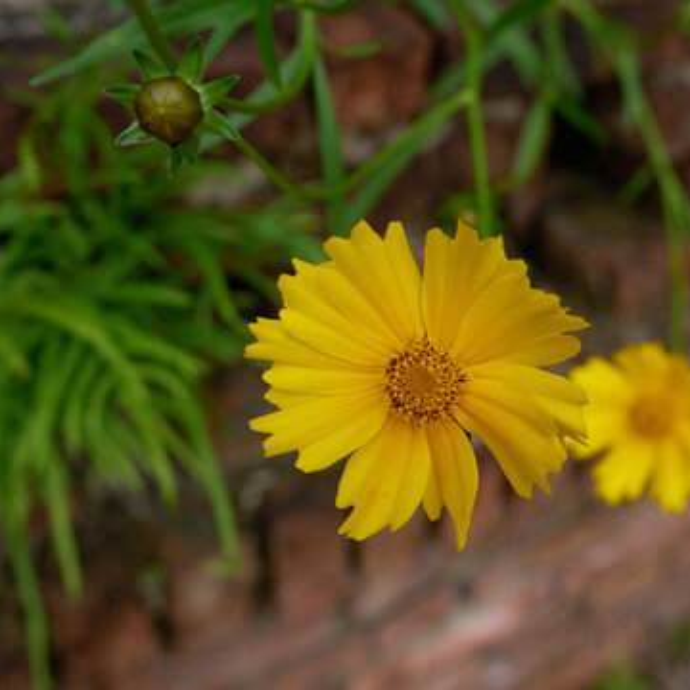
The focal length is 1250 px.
- the depth at the yellow petal at (313,420)?
Options: 0.099 m | 0.186 m
- 0.186 m
- From the yellow petal at (313,420), how far is the flower center at (422,382)? In m, please.
- 0.019 m
- For a two-finger grasp, how wide is the flower center at (422,382)? In m, please.
- 0.012 m
- Tell me how long the yellow petal at (313,420) is, end to end. In m, please.
- 0.019 m
